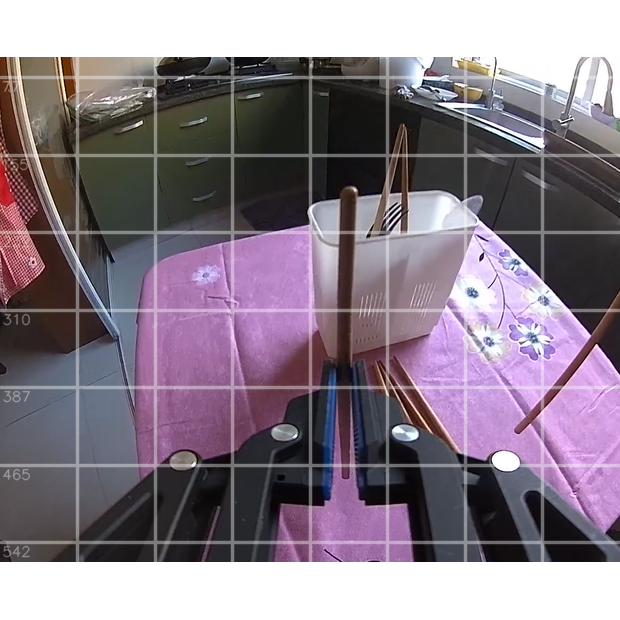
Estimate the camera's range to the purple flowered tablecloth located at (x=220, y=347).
~14 inches.
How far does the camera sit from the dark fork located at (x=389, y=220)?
~11 inches.
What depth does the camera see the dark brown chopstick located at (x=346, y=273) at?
~4 inches.
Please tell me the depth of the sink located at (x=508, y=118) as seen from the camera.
~39 inches.
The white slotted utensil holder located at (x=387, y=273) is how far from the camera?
~10 inches.
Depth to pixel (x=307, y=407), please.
~4 inches.
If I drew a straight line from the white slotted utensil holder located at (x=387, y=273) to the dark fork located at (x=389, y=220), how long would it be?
~2 inches.
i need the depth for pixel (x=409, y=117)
~40 inches.
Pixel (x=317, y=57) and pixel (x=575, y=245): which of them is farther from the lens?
Pixel (x=317, y=57).
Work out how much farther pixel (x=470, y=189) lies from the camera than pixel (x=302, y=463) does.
~34 inches.
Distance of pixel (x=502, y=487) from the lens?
~2 inches.
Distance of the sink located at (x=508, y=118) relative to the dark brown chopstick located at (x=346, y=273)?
~56 inches.
